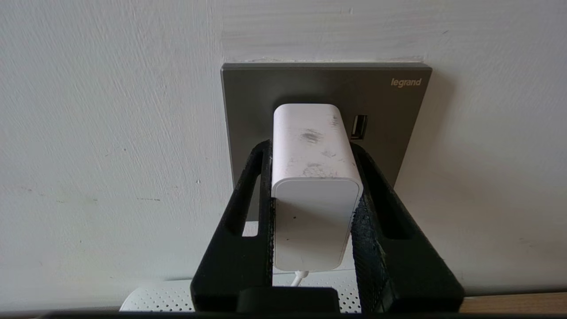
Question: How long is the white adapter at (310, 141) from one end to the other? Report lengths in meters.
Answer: approx. 0.073 meters

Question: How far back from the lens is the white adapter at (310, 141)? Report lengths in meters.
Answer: approx. 0.106 meters

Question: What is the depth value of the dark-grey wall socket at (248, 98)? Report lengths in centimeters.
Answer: approx. 12.2 centimeters

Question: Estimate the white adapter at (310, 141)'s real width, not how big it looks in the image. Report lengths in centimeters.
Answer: approx. 3.0 centimeters

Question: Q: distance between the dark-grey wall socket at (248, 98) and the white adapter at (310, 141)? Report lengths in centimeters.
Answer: approx. 3.5 centimeters

